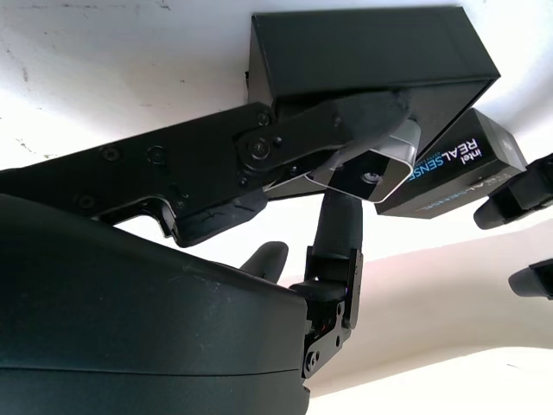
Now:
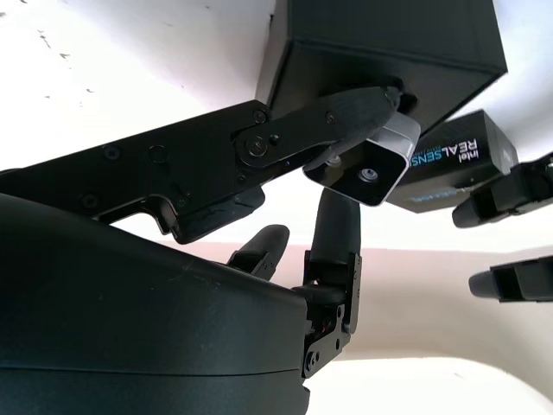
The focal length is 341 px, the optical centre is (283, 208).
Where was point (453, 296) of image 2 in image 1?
[479, 284]
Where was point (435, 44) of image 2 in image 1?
[422, 67]
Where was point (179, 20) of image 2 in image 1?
[158, 97]
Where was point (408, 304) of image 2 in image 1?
[437, 303]
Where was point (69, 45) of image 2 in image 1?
[53, 145]
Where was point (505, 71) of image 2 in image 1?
[498, 76]
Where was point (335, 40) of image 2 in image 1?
[323, 88]
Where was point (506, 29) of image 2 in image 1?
[482, 32]
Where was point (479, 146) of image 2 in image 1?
[479, 144]
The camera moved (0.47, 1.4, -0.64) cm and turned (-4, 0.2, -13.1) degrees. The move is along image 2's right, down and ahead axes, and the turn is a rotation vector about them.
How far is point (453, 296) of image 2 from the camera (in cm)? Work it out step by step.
Match in image 1: (479, 284)
Lens distortion: small
Without the rotation = (479, 284) rotated by (4, -0.2, 13.1) degrees = (455, 301)
Disparity in y = 301 - 296 = 5 px, too small to triangulate
Estimated depth ≈ 99.9 cm
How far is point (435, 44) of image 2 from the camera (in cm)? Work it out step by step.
Match in image 1: (422, 67)
Lens distortion: small
Without the rotation = (422, 67) rotated by (4, -0.2, 13.1) degrees = (456, 75)
Disparity in y = 75 - 44 = 31 px
Pixels from centre = 75 - 208 = -133 px
Depth = (focal length · move down - pixels from centre · move ahead) / disparity = (341 · 1.4 - (-133) · (-0.64)) / 31 = (477.4 - 85.12) / 31 = 392.28 / 31 = 12.7 cm
